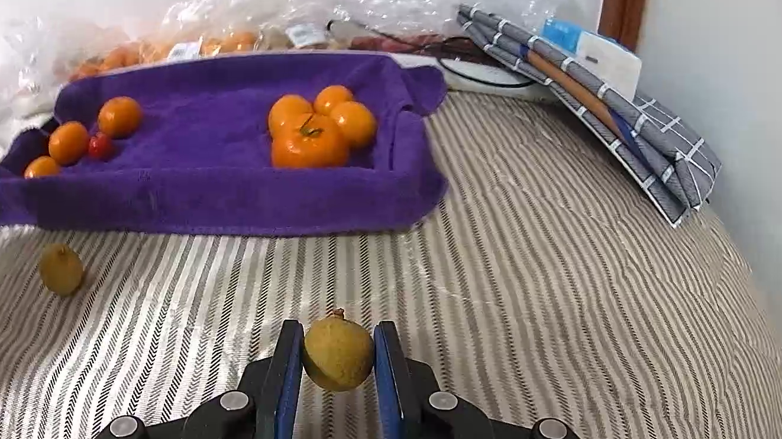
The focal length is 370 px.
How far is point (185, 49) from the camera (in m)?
0.388
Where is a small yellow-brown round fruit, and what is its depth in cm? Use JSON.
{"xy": [338, 357], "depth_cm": 10.2}
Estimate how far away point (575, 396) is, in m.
0.122
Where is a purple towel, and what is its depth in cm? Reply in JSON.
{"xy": [213, 198], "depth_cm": 18.0}
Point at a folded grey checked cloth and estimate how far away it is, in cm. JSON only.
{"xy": [627, 121], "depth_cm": 21.3}
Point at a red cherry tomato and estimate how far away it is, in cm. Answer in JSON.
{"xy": [99, 146], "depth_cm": 24.1}
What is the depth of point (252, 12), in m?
0.399
